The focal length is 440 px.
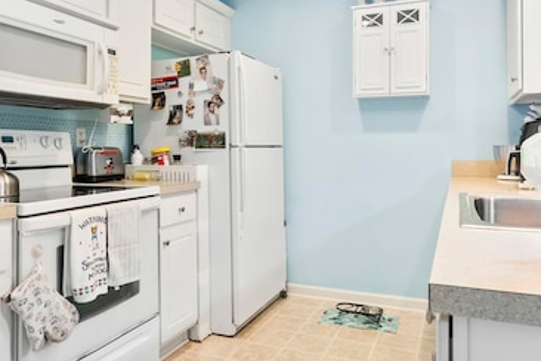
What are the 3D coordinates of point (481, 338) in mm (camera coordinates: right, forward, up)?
(316, 693, -233)

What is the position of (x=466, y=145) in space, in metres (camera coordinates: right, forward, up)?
(1.30, 2.94, 0.24)

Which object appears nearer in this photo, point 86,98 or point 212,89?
point 86,98

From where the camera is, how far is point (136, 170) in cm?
267

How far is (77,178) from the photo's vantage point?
8.12 ft

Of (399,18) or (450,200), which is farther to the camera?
(399,18)

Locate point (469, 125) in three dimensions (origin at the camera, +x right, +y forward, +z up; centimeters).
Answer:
(132, 293, 38)

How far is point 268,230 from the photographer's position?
3074 millimetres

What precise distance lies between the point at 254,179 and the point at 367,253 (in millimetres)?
1027

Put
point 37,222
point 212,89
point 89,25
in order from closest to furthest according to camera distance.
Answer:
point 37,222
point 89,25
point 212,89

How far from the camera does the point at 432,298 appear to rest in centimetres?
70

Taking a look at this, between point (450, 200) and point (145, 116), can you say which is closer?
point (450, 200)

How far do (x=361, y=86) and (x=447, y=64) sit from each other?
589 millimetres

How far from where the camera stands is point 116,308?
1.96 m

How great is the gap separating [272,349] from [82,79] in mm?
1743

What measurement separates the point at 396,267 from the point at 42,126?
2418mm

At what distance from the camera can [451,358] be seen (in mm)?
723

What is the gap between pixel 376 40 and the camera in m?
2.93

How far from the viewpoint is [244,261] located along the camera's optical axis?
278 centimetres

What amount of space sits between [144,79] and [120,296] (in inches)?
48.3

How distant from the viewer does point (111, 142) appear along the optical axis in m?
2.76

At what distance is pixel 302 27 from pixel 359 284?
1947mm

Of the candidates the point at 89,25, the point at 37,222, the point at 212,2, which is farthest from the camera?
the point at 212,2
